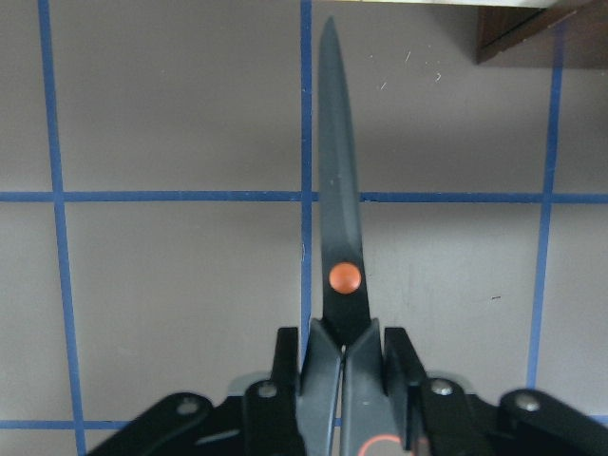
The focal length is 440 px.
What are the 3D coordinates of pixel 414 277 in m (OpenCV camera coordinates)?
(0.108, 0.052, 0.445)

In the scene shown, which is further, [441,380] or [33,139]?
[33,139]

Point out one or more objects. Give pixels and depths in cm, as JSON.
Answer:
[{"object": "scissors", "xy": [339, 209], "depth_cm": 13.8}]

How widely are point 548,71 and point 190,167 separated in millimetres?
360

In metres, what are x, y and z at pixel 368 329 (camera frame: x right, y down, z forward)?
(0.019, 0.032, 0.140)

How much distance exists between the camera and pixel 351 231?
137 mm

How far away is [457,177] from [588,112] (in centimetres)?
14.3

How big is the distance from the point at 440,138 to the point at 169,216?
0.277m

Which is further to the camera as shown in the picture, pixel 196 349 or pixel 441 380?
pixel 196 349

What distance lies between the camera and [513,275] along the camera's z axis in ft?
1.468

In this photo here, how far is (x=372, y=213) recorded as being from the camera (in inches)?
17.18

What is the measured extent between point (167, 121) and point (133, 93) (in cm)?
4.0

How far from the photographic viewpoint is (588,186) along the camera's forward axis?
439 mm

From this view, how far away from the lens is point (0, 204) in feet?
1.407

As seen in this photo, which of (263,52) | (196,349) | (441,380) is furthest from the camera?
(196,349)

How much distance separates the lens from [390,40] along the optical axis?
41.8 centimetres

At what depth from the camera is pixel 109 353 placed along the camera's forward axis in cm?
45.1

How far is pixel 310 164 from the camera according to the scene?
430 millimetres
